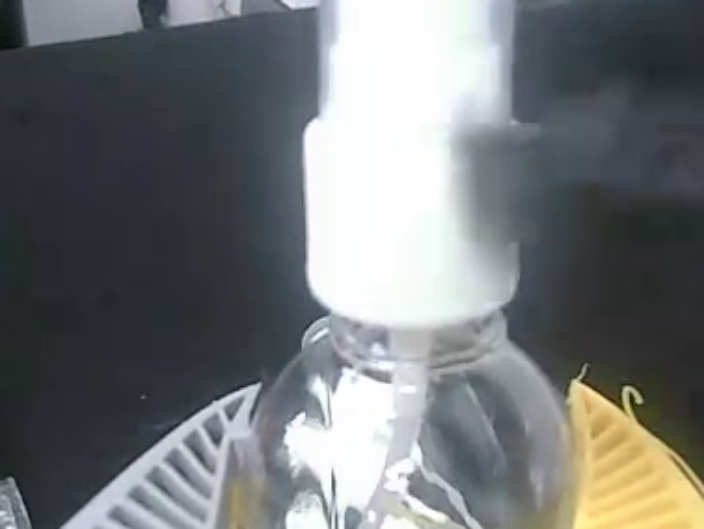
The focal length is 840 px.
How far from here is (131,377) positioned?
30.3cm

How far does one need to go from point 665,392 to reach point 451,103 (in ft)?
0.888

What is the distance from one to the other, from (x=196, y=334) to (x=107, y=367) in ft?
0.111

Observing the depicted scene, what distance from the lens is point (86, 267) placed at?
347 mm

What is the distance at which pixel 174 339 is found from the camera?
0.318 meters

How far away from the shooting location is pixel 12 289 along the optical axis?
1.100 ft

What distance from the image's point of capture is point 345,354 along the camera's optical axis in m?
0.103

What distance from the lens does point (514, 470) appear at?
103 millimetres

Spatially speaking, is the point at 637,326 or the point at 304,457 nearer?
the point at 304,457

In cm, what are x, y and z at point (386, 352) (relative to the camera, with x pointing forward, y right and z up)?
(9.9, 0.4, -1.0)

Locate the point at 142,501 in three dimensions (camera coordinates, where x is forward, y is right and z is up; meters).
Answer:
(0.102, -0.025, -0.028)

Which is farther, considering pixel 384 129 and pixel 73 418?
pixel 73 418

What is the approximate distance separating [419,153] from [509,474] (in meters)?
0.042

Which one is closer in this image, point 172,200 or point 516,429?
point 516,429

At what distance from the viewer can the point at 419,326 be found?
9.6cm

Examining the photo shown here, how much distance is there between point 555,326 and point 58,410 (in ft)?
0.645

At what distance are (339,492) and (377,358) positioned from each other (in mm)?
17

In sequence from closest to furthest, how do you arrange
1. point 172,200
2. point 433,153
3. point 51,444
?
point 433,153 → point 51,444 → point 172,200

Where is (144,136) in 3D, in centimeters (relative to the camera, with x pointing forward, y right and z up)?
(43.2, -10.3, 6.3)

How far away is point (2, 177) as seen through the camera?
0.396 meters

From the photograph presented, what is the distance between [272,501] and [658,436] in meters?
0.234

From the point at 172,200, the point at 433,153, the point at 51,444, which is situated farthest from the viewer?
the point at 172,200

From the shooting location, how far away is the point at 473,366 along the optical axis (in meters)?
0.102
